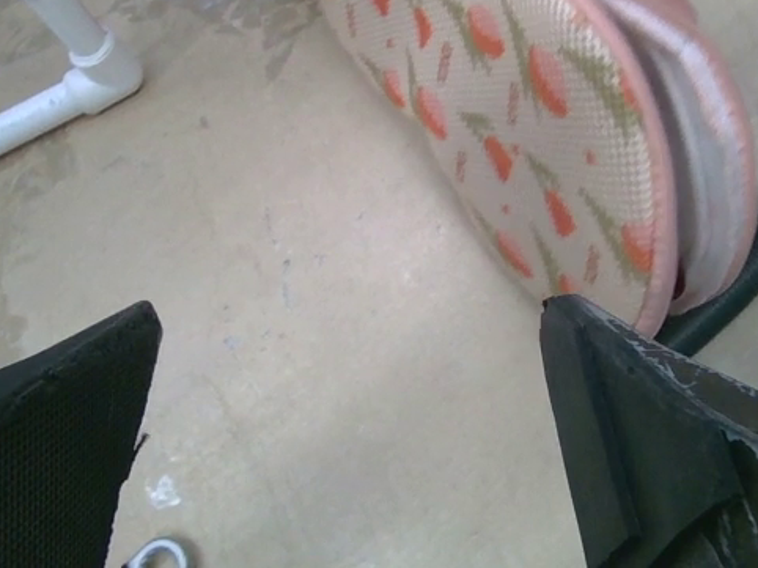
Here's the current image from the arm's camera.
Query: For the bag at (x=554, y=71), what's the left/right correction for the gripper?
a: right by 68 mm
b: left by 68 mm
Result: a
